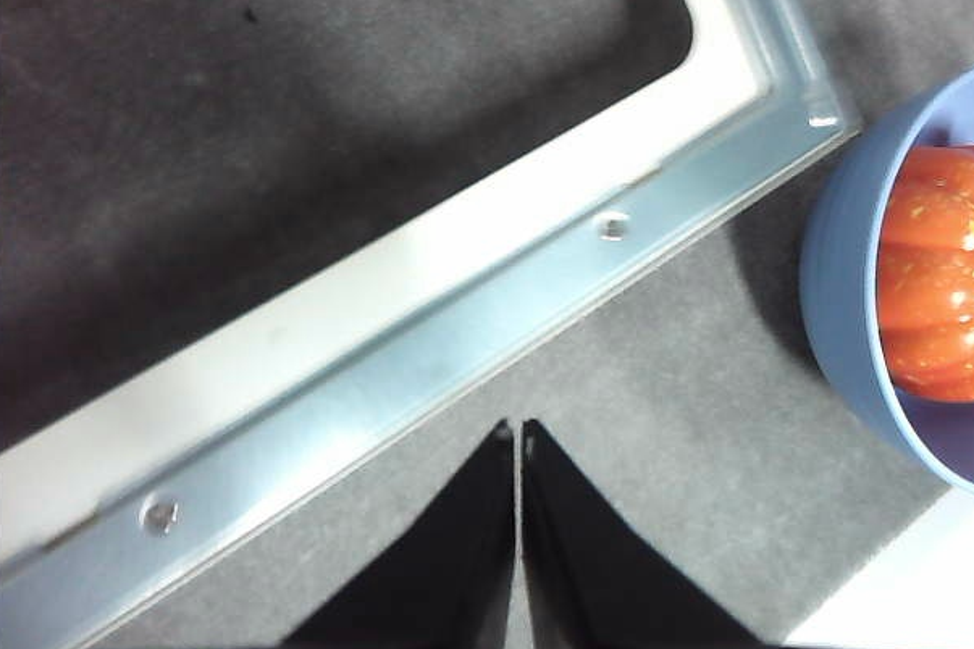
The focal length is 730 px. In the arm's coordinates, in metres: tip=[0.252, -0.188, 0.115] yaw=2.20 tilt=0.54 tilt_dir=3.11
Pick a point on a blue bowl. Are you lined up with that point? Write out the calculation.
Blue bowl: pixel (968, 443)
Spot straight below the gripper: (451, 407)
Error right in the image ≈ 0.181 m
Error up in the image ≈ -0.023 m
Image right, in the arm's axes = (cos(yaw), sin(yaw)) = (cos(2.20), sin(2.20)) = (-0.589, 0.808)
Image up, in the arm's axes = (-sin(yaw), cos(yaw)) = (-0.808, -0.589)
Move = error right × image right + error up × image up = 0.181 × (-0.589, 0.808) + (-0.023) × (-0.808, -0.589) = (-0.088, 0.160) m
Target = tip + move = (0.252, -0.188) + (-0.088, 0.160) = (0.164, -0.028) m
Distance to move = √((-0.088)² + 0.160²) = 0.183 m
Lined up (within 0.02 m)? 0.183 ≥ 0.02, so no
